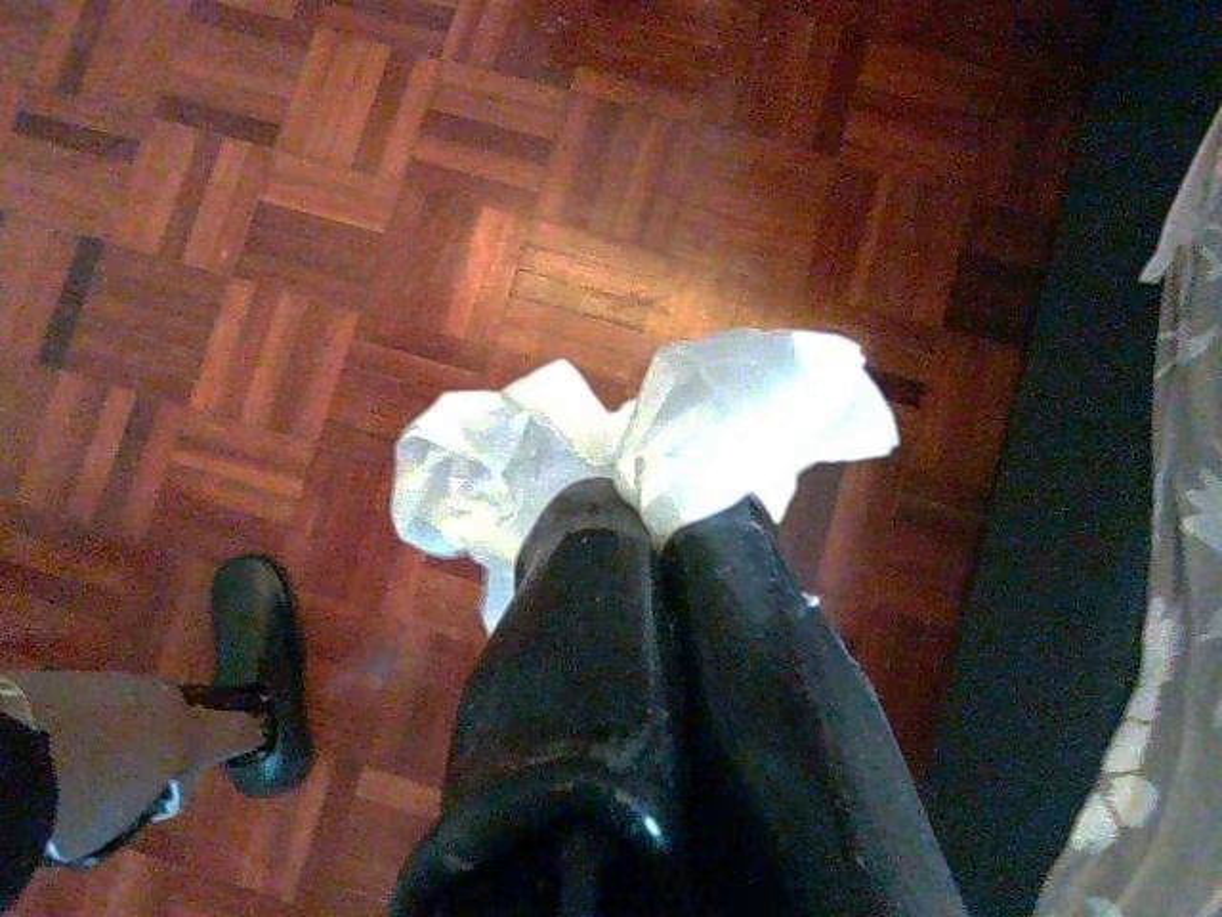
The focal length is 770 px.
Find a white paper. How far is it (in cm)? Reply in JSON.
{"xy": [736, 411], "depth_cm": 8.3}
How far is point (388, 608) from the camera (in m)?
0.681
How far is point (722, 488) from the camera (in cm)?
7.8
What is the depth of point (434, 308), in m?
0.701
